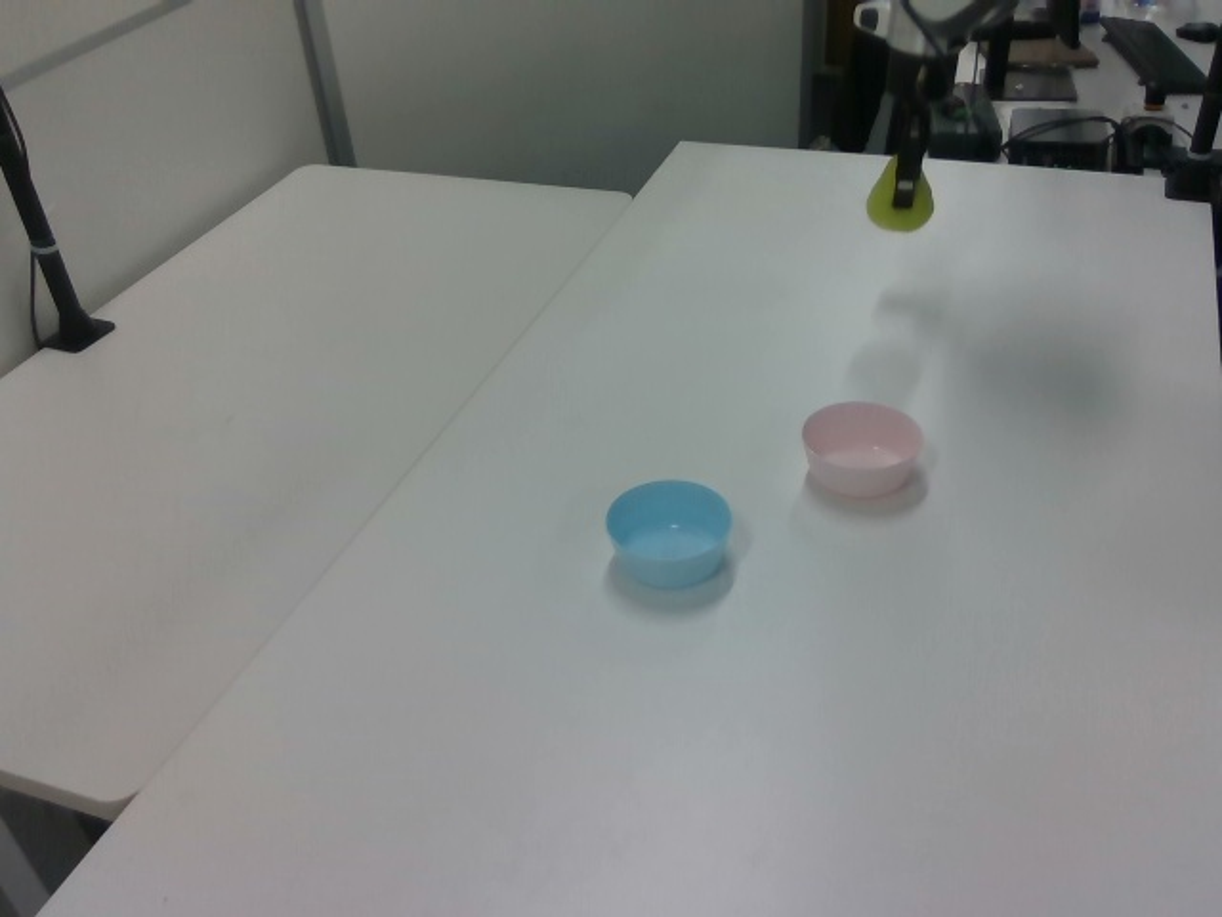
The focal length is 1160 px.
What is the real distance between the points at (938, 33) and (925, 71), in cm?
13.8
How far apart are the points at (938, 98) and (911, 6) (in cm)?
17.9
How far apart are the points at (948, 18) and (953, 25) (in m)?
0.010
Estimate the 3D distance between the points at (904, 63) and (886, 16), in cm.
5.4
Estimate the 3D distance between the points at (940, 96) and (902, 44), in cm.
7.5
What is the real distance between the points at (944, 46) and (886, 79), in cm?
7.6
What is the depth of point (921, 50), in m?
1.236
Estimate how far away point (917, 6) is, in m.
1.109
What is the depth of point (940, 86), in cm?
126.8
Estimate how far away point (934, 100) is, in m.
1.276
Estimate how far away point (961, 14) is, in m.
1.088
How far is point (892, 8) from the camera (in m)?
1.237
